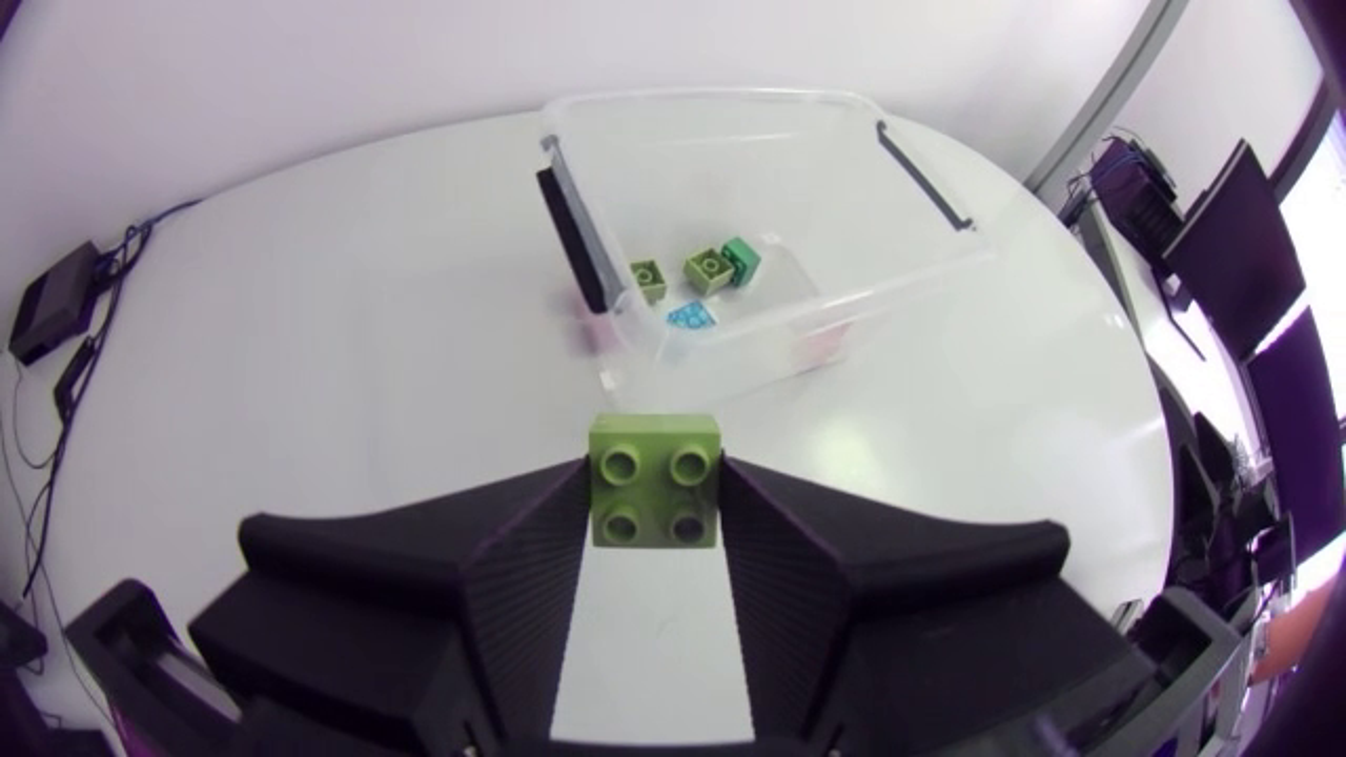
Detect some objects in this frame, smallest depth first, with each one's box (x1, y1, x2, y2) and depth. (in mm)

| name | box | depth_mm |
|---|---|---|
| blue toy brick | [667, 301, 717, 330] | 392 |
| clear plastic container | [543, 90, 988, 410] | 414 |

